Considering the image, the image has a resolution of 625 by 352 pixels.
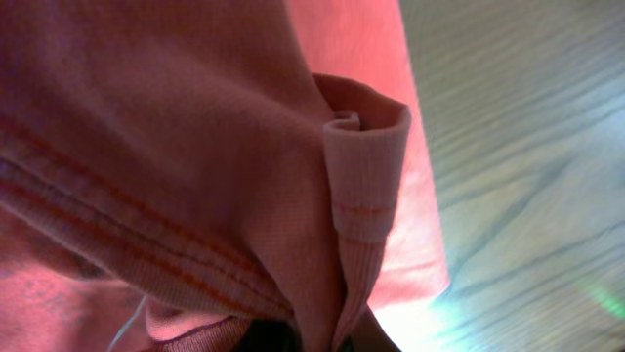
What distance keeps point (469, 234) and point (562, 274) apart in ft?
0.283

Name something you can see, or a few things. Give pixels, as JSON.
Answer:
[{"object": "ribbed band", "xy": [366, 186]}]

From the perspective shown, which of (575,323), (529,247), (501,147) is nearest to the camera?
(501,147)

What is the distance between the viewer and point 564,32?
0.507 feet

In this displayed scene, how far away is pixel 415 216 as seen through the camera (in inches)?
6.48

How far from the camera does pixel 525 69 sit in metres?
0.157

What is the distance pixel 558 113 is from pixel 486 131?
4.3 centimetres

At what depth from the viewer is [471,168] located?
169mm

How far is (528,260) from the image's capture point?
199mm

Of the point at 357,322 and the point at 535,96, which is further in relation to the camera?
the point at 535,96

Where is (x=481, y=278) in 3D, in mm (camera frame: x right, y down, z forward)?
(104, 63, 195)

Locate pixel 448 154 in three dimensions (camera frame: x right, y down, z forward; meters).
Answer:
(0.069, -0.012, 0.163)

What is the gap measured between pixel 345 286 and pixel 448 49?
0.400 feet

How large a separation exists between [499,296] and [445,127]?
0.407 feet

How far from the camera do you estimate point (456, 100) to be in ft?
0.507

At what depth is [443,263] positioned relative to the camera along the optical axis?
0.183 meters

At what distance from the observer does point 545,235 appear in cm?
19.5

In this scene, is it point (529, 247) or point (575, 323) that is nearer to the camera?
point (529, 247)
